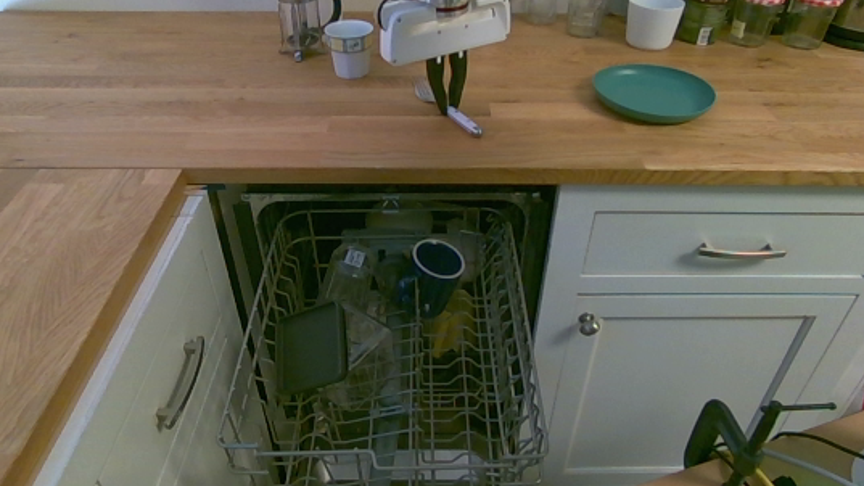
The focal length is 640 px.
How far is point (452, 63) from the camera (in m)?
0.956
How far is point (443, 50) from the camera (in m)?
0.915
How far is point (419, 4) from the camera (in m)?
0.868
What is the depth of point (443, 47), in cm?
91.2
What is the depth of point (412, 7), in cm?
86.1
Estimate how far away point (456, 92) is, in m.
0.975
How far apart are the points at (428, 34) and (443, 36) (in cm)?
2.4
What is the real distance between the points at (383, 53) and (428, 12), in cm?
8.3
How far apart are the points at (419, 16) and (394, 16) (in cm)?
3.6
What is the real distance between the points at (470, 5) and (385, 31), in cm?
12.8
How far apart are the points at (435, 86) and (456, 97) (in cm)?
4.6
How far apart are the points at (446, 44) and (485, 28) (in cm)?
6.5
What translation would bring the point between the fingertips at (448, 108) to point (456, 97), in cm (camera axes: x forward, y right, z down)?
-1.4, 1.2, -1.4
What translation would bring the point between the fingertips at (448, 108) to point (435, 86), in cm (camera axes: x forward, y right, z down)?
-4.5, -2.1, -2.5
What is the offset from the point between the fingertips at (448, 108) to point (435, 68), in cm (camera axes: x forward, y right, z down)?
-6.2, -2.2, -4.6
